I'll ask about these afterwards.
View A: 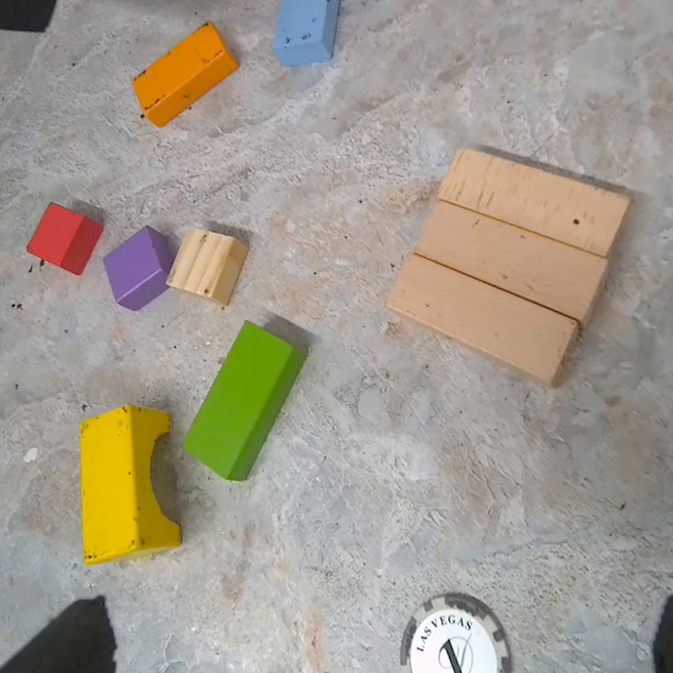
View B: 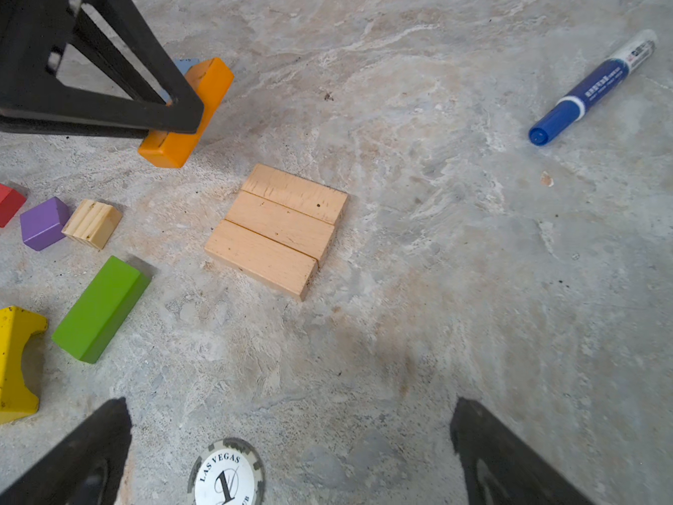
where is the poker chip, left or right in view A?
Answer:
Right
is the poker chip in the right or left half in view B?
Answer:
Left
